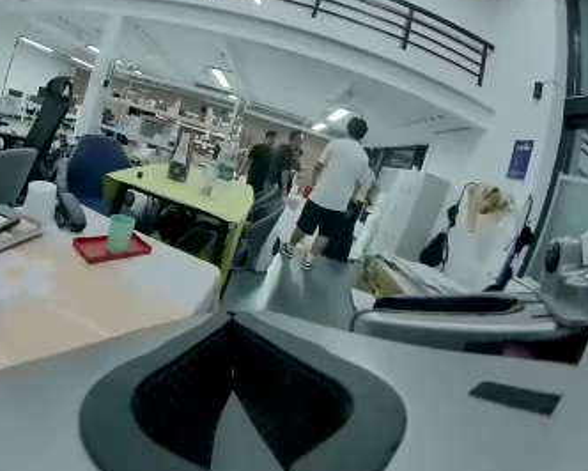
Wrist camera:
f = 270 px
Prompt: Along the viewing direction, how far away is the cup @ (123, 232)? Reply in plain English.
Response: The range from the camera to the cup @ (123, 232) is 0.57 m.

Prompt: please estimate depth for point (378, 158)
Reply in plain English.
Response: The distance from the camera to point (378, 158) is 5.77 m.

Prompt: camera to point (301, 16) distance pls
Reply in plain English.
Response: The camera sees point (301, 16) at a depth of 2.61 m.

